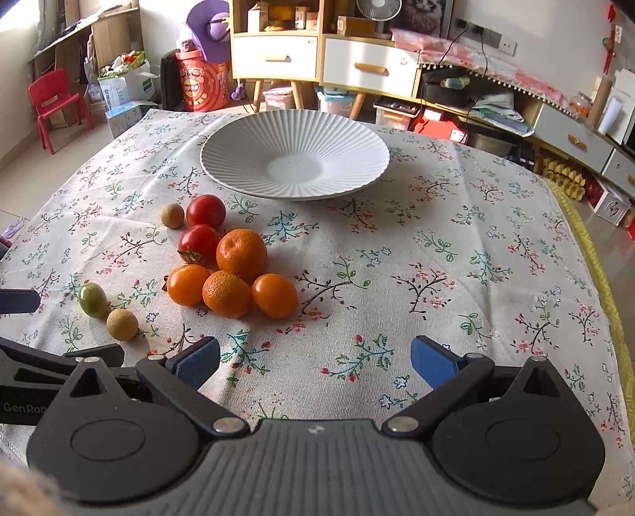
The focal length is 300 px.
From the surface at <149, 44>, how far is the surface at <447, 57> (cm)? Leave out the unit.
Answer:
155.0
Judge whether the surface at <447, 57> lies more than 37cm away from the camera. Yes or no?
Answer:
yes
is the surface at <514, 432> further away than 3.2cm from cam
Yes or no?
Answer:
yes
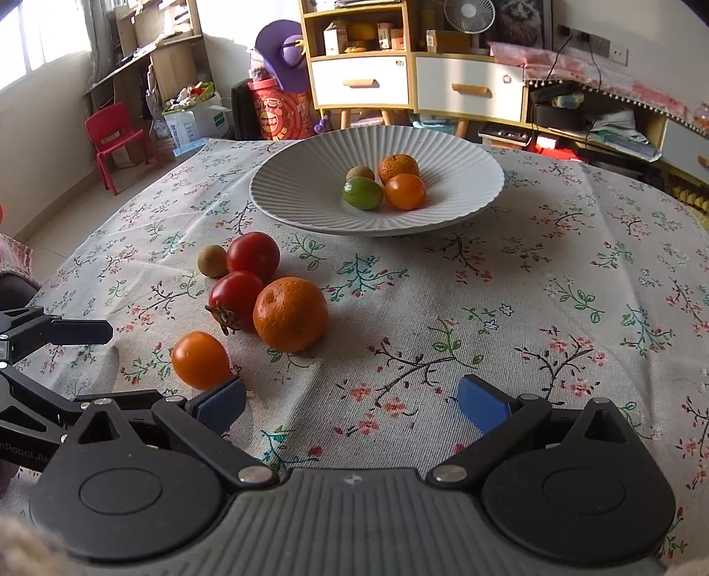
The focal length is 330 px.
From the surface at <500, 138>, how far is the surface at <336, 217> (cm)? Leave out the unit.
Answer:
96.2
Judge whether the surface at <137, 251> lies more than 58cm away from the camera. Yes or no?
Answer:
no
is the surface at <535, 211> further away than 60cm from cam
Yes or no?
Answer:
no
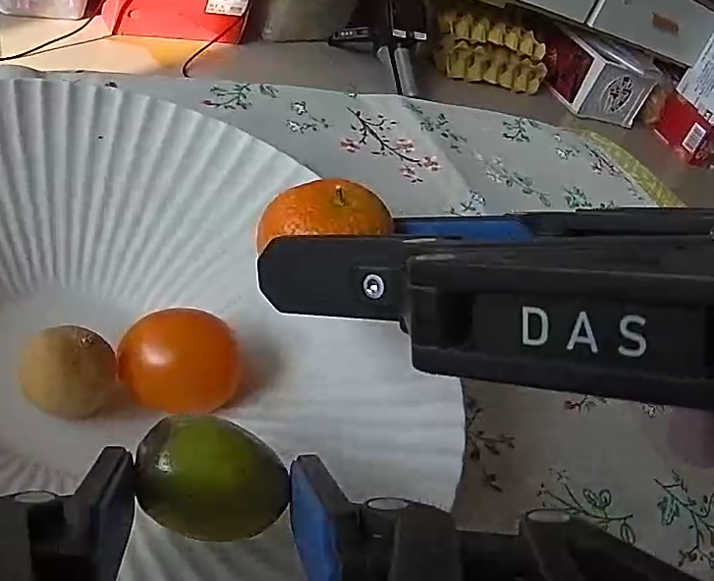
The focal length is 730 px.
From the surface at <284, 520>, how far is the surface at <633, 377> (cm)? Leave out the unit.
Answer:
10.1
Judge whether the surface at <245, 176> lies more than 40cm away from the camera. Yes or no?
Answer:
no
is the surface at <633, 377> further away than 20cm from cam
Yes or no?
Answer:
no
